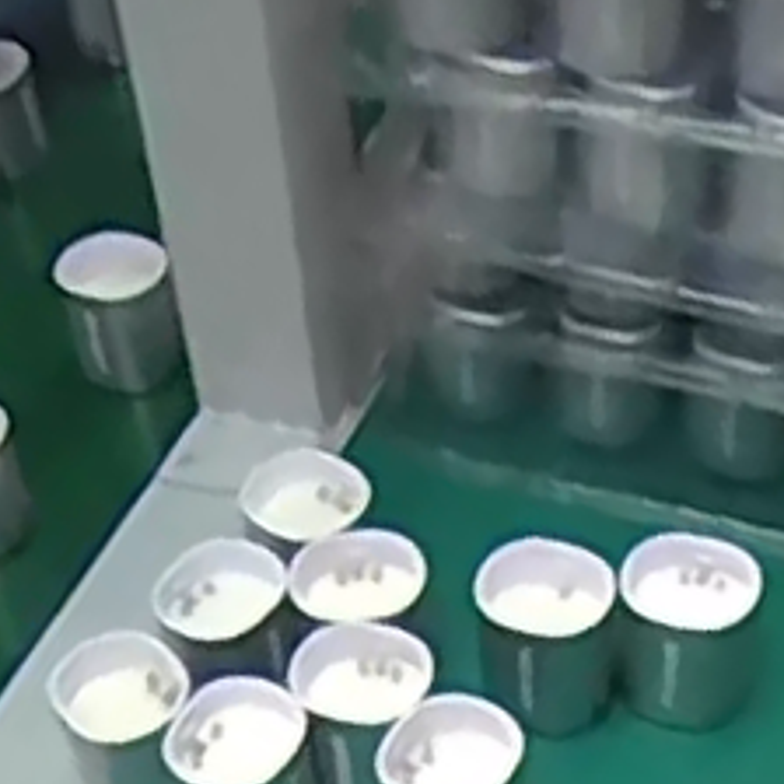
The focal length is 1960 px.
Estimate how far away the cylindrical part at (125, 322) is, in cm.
55.4
